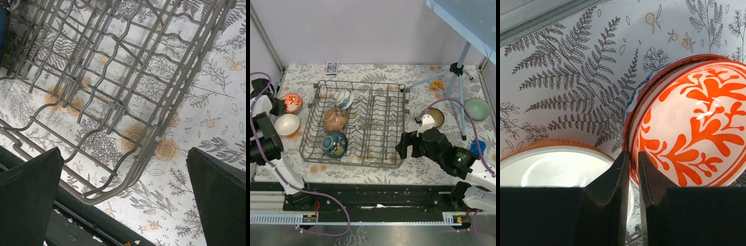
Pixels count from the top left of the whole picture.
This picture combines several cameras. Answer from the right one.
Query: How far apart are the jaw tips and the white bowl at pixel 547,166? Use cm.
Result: 8
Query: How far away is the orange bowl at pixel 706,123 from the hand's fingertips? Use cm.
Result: 8
